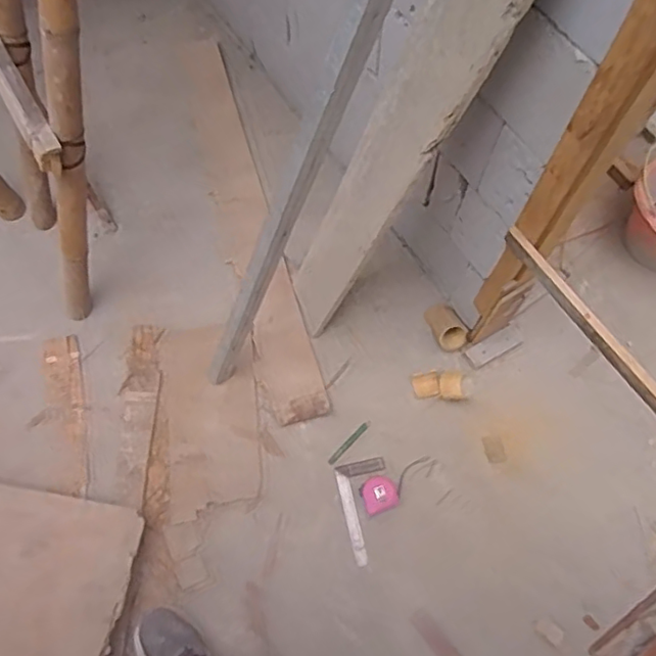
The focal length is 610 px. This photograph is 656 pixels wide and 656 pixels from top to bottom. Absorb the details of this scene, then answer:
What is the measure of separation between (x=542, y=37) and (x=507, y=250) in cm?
39.0

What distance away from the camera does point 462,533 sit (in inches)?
53.35

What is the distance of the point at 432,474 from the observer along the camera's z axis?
1.399 meters

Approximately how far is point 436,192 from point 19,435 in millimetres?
1088

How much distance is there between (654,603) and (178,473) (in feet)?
3.425

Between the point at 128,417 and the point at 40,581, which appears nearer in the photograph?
the point at 40,581

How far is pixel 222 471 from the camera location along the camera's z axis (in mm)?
1365

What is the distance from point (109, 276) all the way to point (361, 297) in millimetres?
670

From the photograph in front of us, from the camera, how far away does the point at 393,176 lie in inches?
41.45

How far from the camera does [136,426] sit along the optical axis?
1394mm

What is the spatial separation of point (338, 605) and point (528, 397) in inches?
25.27

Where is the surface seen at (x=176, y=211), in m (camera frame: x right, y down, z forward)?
(-0.419, -0.323, 1.676)

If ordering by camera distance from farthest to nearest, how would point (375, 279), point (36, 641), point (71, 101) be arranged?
1. point (375, 279)
2. point (36, 641)
3. point (71, 101)

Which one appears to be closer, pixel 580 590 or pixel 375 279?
pixel 580 590

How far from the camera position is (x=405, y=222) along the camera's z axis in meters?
1.556

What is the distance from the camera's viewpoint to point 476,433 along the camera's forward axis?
1.423 m

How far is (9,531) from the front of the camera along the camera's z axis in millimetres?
1226

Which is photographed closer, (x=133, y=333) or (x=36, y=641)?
(x=36, y=641)

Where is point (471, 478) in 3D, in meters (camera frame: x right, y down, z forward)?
(0.330, 0.347, 1.397)

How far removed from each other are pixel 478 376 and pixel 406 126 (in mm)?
692

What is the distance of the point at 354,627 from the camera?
126.6cm

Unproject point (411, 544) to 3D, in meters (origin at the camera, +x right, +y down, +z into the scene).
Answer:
(0.185, 0.480, 1.349)

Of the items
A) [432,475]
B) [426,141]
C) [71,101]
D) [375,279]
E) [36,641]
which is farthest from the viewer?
[375,279]
